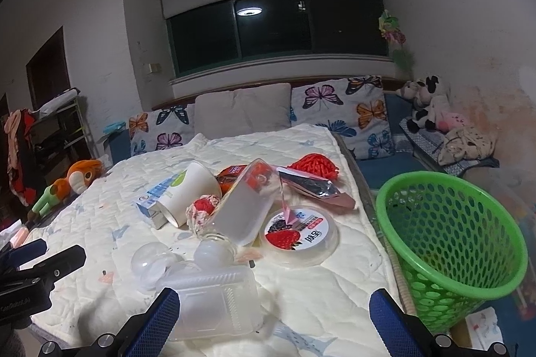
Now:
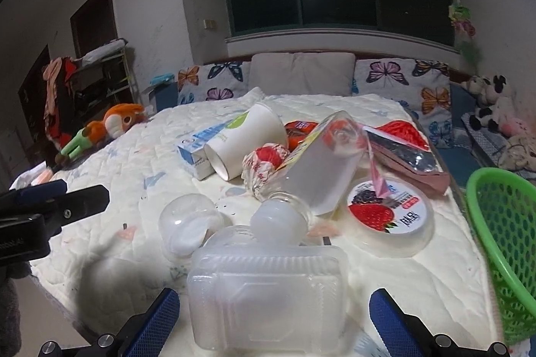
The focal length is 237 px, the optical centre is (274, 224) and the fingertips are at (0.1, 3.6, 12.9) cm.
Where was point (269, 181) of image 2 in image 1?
[205, 225]
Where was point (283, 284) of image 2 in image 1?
[209, 291]
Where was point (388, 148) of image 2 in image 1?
[297, 182]
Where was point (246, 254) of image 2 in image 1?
[189, 277]
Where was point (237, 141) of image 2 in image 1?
[180, 196]
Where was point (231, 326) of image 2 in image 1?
[184, 324]
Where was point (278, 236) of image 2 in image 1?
[211, 264]
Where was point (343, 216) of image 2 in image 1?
[262, 243]
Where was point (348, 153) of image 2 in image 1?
[267, 192]
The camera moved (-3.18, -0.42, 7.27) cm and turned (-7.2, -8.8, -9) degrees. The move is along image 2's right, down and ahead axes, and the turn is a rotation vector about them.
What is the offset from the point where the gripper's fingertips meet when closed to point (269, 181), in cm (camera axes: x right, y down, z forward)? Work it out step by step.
Match in image 1: (205, 225)
Lens distortion: too large to triangulate
Depth by eye: about 19.2 cm
Right of the camera = (x - centre x) * depth / focal length = (269 - 274) * 19.2 / 237 = -0.4 cm
Down from the camera = (y - centre y) * depth / focal length = (181 - 224) * 19.2 / 237 = -3.5 cm
Offset = (right, down, depth) - fingertips = (-0.4, -3.5, 19.2) - (0.1, 3.6, 12.9) = (-0.5, -7.1, 6.3) cm
Between the fingers? no
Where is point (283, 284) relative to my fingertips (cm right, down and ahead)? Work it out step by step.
Match in image 1: (209, 291)
Lens distortion: too large to triangulate
Depth by eye: about 10.6 cm
Right of the camera = (x - centre x) * depth / focal length = (283 - 274) * 10.6 / 237 = 0.4 cm
Down from the camera = (y - centre y) * depth / focal length = (284 - 224) * 10.6 / 237 = 2.7 cm
Offset = (right, down, depth) - fingertips = (0.4, 2.7, 10.6) - (0.1, 3.6, 12.9) = (0.3, -0.9, -2.3) cm
Between the fingers? maybe
